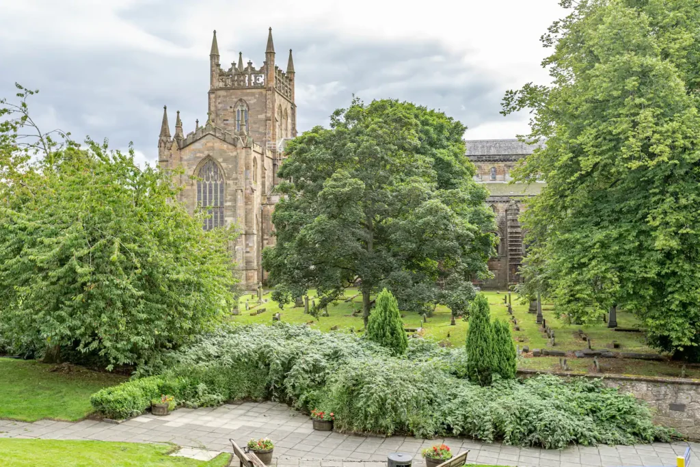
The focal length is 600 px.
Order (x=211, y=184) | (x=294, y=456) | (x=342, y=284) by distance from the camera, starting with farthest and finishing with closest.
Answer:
(x=211, y=184)
(x=342, y=284)
(x=294, y=456)

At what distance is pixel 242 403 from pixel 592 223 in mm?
12680

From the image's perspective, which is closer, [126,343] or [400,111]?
[126,343]

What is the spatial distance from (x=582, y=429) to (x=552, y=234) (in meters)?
8.69

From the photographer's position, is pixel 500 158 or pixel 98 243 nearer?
pixel 98 243

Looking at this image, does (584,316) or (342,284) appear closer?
(584,316)

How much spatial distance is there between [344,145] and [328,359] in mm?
10439

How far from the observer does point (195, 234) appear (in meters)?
21.1

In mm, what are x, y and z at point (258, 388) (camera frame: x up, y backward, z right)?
(-4776, -18562, -2843)

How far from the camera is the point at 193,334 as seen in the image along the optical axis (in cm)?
2073

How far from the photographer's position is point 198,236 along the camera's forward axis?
2156 cm

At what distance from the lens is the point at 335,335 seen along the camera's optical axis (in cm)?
2045

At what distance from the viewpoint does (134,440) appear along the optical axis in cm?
1436

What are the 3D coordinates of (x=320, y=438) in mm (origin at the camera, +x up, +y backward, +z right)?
(-5129, -15016, -744)

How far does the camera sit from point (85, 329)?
1761cm

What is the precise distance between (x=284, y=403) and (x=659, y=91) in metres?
15.1

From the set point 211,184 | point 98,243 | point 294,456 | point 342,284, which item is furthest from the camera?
point 211,184

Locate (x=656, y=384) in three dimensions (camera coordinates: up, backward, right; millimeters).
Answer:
(-4120, -16375, 8362)

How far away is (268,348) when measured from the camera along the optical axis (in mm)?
18719

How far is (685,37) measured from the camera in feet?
61.5

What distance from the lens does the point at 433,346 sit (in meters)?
20.2

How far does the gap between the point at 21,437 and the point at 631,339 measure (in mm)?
23160

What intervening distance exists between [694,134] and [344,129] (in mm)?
13162
